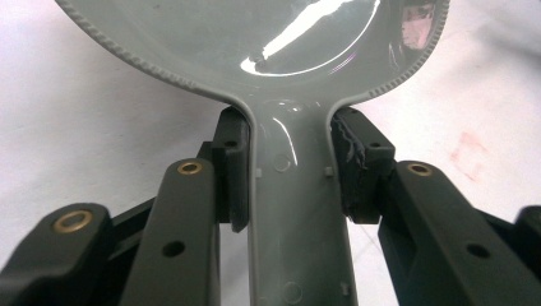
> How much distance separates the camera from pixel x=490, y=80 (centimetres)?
It's about 29.6 centimetres away.
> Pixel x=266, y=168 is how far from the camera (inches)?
Somewhere near 3.7 inches.
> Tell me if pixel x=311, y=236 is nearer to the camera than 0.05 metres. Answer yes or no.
no
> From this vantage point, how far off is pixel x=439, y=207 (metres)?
It's about 0.062 metres away.
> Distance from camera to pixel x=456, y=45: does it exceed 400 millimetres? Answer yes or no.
no
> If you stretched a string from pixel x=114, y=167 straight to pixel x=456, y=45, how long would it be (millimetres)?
Roughly 355 millimetres in a straight line.
